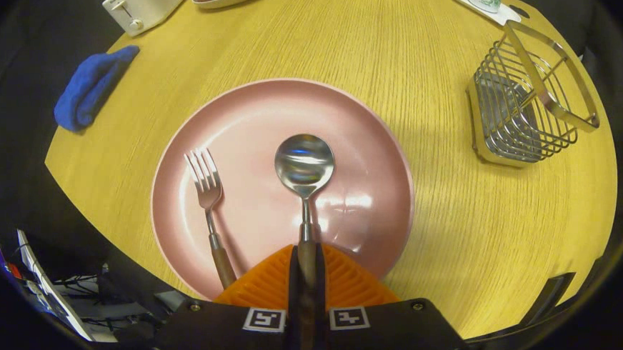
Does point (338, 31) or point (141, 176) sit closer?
point (141, 176)

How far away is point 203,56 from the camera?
243mm

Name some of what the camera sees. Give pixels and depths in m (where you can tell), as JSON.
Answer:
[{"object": "fork", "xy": [207, 189], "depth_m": 0.169}, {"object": "blue cloth", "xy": [93, 86]}, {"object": "spoon", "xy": [304, 165], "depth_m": 0.159}, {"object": "pink plate", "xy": [347, 126], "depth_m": 0.167}, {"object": "wire cutlery holder", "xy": [521, 104]}]

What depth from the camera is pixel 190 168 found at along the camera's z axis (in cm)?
17.6

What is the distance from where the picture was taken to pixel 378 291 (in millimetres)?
90

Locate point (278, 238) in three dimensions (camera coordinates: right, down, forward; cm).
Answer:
(-2.2, 5.0, 15.4)

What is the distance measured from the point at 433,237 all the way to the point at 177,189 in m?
0.199

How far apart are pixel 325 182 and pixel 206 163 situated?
99 mm

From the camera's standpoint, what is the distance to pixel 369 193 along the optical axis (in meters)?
0.151

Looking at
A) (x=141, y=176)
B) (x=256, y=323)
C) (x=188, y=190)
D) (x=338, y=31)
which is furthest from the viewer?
(x=338, y=31)

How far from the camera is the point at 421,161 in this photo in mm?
161

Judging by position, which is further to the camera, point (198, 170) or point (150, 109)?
point (150, 109)

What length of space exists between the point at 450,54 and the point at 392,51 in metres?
0.070

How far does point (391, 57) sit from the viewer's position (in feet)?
0.654

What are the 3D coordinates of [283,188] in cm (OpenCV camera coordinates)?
(-1.9, 1.1, 16.5)

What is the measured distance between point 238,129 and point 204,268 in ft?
0.426

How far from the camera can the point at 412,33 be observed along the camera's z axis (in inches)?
8.22

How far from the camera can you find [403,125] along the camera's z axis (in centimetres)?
17.4
